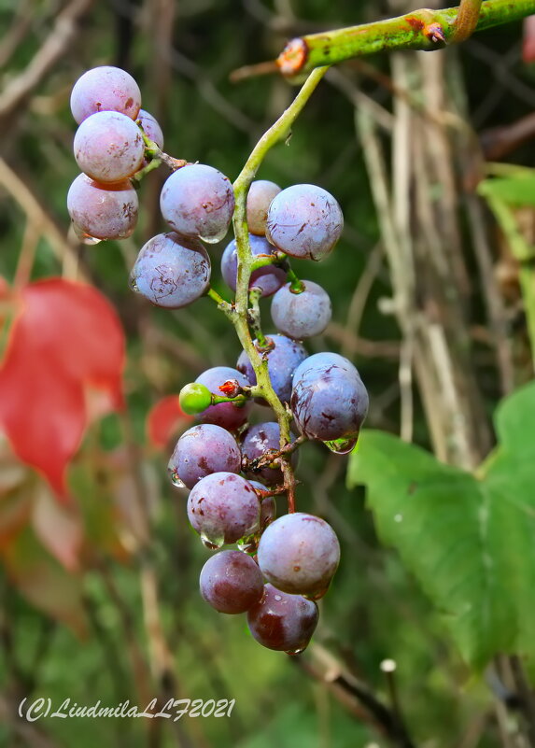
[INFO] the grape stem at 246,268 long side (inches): 3.5
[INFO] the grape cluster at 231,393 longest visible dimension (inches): 5.0
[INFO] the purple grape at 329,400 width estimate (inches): 0.6
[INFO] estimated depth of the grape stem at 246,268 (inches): 9.6
